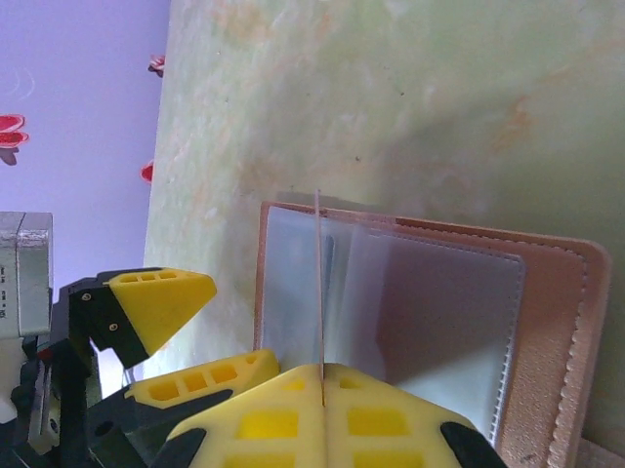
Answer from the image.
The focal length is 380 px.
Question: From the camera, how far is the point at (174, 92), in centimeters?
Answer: 46.9 centimeters

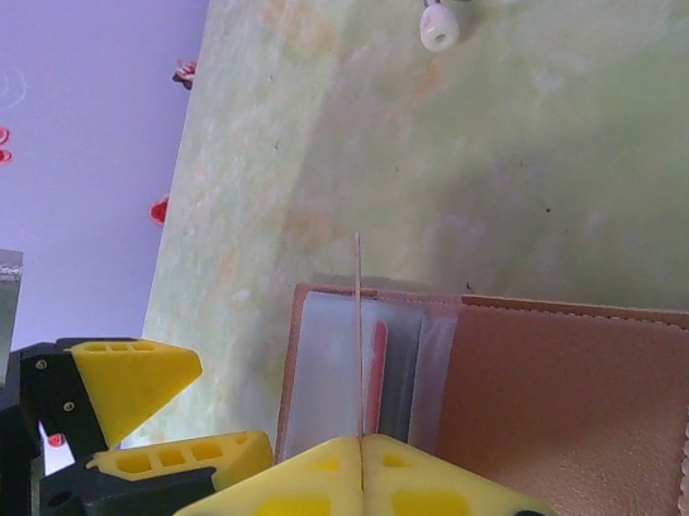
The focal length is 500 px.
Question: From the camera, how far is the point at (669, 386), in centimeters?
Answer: 8.8 centimeters

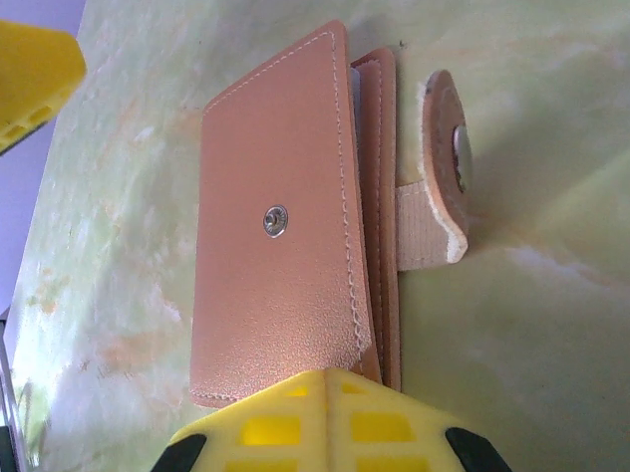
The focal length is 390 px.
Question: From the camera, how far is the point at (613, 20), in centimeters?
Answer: 7.4 centimeters

